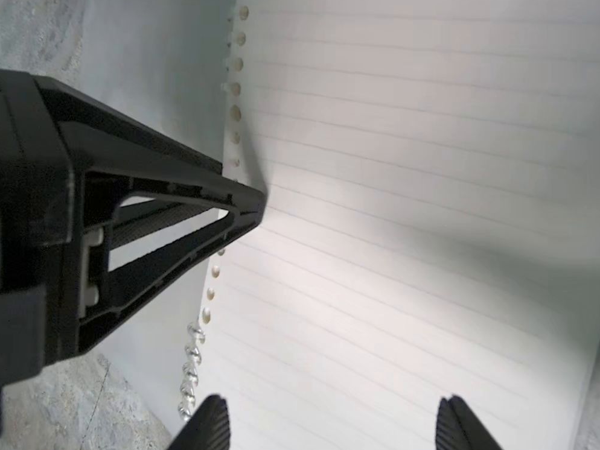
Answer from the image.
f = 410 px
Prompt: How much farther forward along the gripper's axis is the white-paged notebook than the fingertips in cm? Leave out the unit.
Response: 7.4

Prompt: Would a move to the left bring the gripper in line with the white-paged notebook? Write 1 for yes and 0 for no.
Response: 0

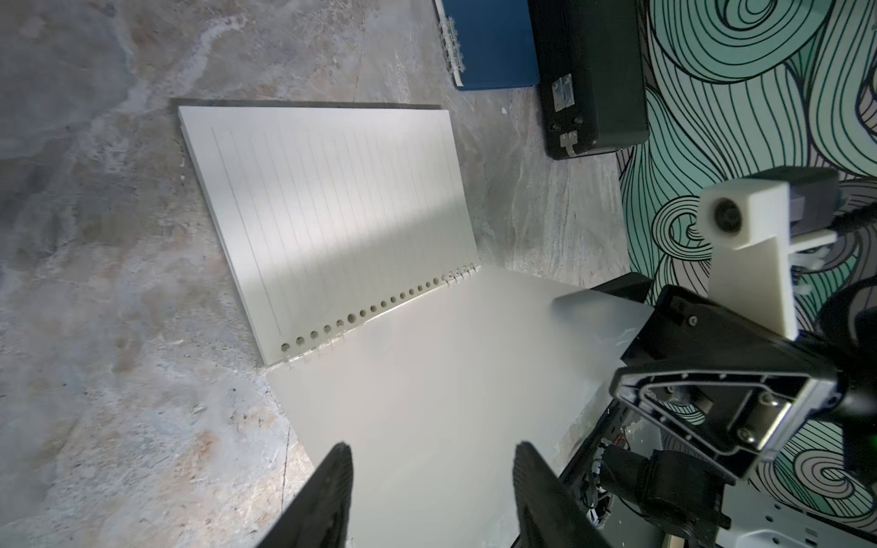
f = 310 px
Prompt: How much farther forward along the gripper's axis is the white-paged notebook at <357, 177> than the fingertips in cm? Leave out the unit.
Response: 18.4

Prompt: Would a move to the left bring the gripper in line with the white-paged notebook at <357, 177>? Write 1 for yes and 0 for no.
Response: 1

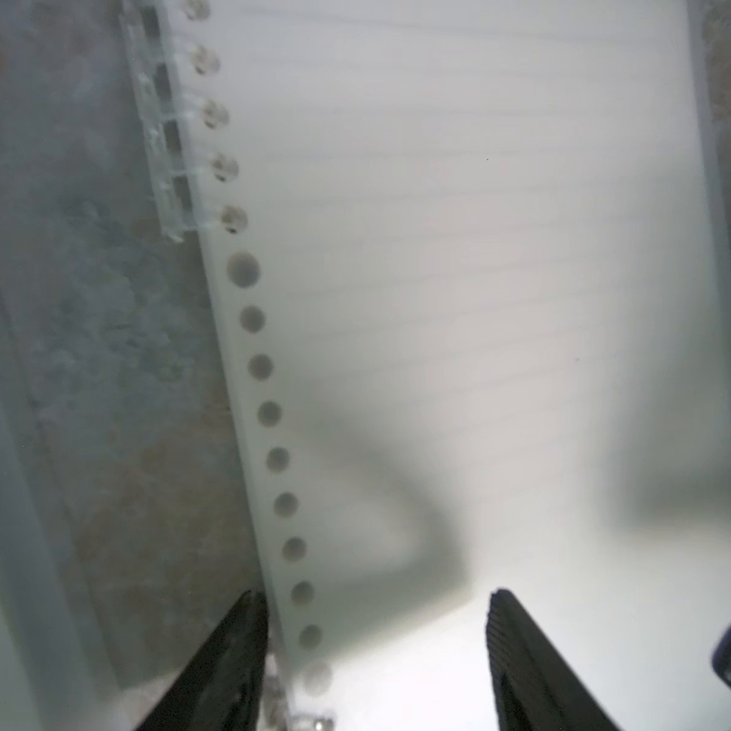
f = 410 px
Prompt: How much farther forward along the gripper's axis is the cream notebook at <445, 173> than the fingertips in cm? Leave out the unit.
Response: 5.2

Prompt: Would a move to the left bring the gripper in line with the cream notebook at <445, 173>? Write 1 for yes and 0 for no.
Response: 0

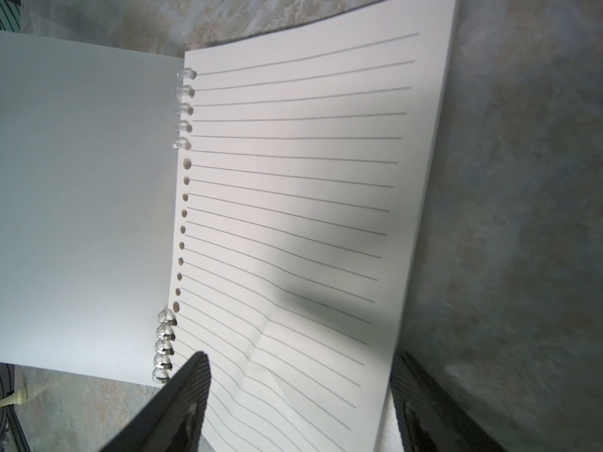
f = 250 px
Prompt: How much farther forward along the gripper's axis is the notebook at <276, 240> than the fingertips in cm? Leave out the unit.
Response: 4.9

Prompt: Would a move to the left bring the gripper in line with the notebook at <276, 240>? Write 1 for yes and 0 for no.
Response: 1

